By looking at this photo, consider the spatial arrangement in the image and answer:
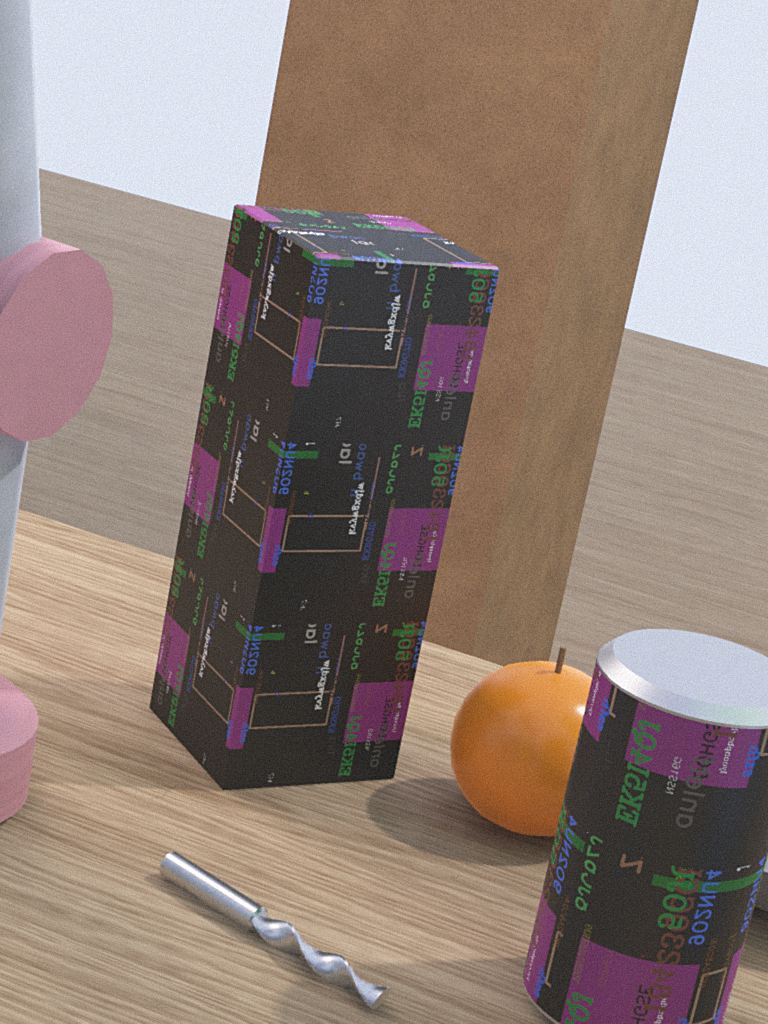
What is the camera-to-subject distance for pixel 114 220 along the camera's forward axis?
5555 millimetres

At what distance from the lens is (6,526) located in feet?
2.487

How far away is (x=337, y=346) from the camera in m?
0.794

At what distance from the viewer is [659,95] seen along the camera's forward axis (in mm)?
2399

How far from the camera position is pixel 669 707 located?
2.233 ft

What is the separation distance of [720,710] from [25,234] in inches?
10.20

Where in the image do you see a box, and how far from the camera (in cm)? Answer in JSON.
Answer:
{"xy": [318, 493], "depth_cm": 81.3}

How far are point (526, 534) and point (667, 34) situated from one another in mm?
535

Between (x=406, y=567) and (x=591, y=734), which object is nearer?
(x=591, y=734)

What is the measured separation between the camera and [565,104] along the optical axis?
2.169 metres

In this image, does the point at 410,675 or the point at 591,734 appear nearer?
the point at 591,734

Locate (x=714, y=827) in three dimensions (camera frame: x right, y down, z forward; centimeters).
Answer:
(9.9, 9.5, 69.0)

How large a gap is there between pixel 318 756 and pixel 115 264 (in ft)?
14.327

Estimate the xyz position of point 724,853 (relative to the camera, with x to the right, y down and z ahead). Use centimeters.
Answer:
(10.3, 10.3, 69.5)

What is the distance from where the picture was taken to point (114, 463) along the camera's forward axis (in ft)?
12.559

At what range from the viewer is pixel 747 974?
785 mm

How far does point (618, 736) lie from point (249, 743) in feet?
0.624

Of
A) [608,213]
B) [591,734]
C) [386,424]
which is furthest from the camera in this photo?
[608,213]
